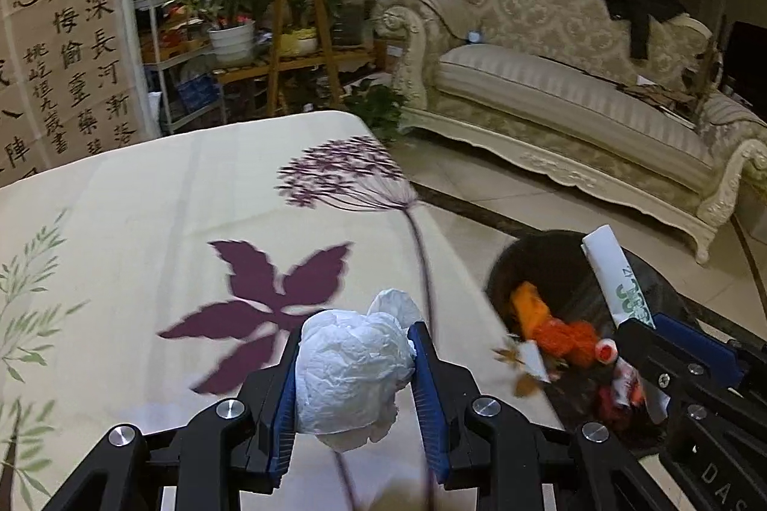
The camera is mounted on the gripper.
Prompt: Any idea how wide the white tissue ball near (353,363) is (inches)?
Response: 1.2 inches.

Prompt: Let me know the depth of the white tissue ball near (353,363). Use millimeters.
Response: 91 millimeters.

